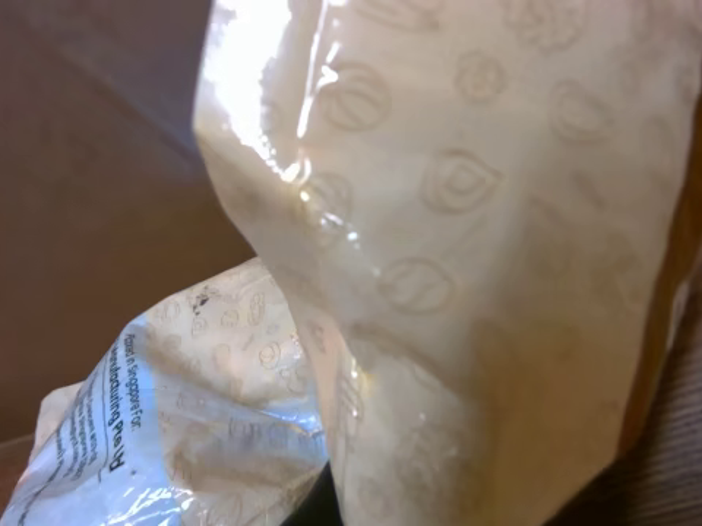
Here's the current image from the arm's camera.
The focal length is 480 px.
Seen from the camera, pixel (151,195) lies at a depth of 19.9 centimetres.
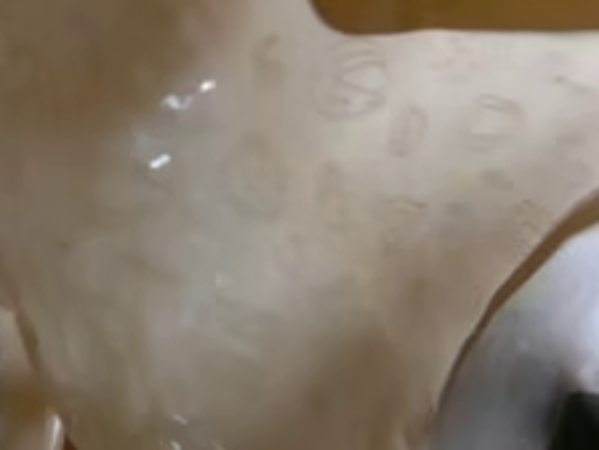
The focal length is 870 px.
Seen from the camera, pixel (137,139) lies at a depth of 8.1 centimetres.
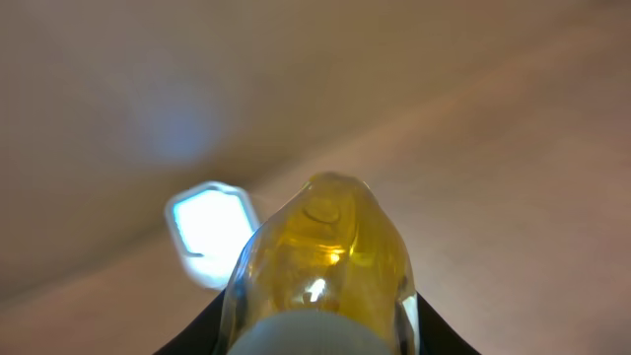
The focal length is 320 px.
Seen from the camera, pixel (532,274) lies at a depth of 41.6 centimetres.
